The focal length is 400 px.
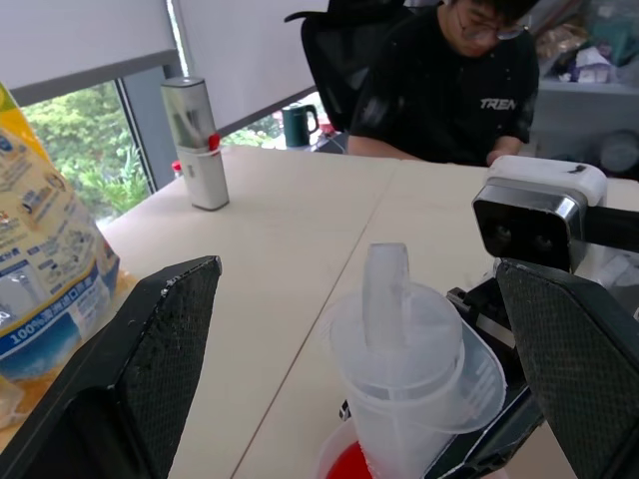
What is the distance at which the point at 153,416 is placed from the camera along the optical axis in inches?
2.54

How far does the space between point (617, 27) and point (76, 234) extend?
1577 millimetres

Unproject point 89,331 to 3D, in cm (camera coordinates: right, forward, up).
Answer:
(-20.8, 34.9, -8.0)

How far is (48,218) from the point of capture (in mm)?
338

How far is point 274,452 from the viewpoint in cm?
29.3

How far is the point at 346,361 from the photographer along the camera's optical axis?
4.37 inches

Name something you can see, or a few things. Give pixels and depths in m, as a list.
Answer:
- person [449, 81]: 0.899 m

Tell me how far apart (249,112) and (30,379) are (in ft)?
3.209

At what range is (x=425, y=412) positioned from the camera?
11.4 centimetres

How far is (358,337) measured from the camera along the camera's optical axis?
4.39 inches

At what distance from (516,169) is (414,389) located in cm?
10.3

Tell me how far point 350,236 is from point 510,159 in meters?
0.364

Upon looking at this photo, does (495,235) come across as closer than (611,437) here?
No

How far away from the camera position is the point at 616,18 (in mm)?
1199

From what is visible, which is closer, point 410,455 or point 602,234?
point 410,455

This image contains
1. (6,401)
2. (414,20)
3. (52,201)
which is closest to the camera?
(6,401)

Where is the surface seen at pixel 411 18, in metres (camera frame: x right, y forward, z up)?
(0.212, 0.897, 0.522)

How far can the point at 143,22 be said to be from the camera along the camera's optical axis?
0.835m
